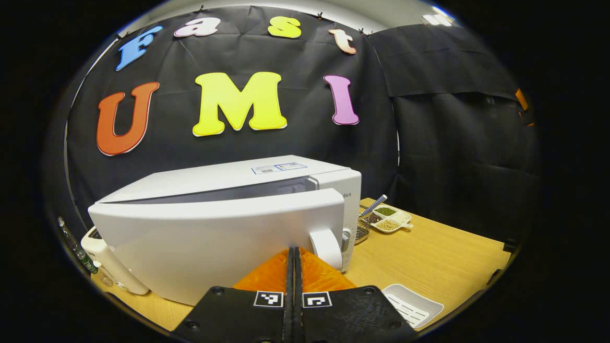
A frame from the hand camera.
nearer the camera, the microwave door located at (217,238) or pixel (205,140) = The microwave door located at (217,238)
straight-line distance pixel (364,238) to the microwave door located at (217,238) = 39.2 centimeters
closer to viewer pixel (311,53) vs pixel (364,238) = Pixel (364,238)
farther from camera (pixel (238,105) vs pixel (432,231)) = Pixel (238,105)
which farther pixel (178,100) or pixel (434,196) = Pixel (434,196)
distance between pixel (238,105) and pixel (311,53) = 47.5 centimeters
